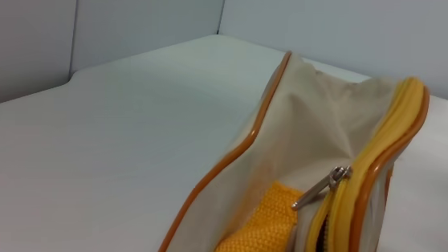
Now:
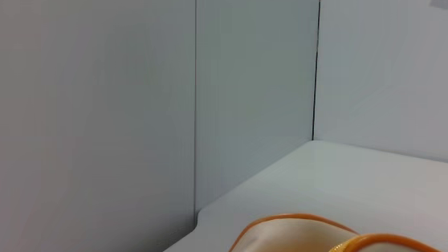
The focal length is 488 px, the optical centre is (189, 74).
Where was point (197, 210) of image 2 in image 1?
[73, 71]
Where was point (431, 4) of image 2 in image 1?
out of view
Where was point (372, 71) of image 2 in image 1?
out of view
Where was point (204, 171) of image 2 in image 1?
[86, 30]
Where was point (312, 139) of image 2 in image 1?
[217, 33]
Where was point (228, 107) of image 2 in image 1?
out of view
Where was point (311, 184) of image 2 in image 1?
[201, 66]
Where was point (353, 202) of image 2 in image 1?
[238, 85]
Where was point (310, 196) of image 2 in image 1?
[197, 75]
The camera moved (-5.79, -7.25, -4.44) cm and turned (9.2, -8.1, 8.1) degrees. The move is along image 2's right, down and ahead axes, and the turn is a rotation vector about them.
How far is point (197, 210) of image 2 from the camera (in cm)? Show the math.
In image 1: (73, 71)
Lens distortion: small
Corrected for the turn = (73, 71) rotated by (-9.2, 8.1, -8.1) degrees = (149, 160)
Disparity in y = 160 - 210 = -50 px
Pixels from centre = 160 - 74 = 86 px
Depth = (focal length * move down - pixels from centre * move ahead) / disparity = (488 * (-7.25) - 86 * (-4.44)) / (-50) = (-3538 - (-381.84)) / (-50) = -3156.16 / (-50) = 63.1 cm
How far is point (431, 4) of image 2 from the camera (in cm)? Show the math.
In image 1: out of view, so can't triangulate
Depth by eye ≈ 81.9 cm
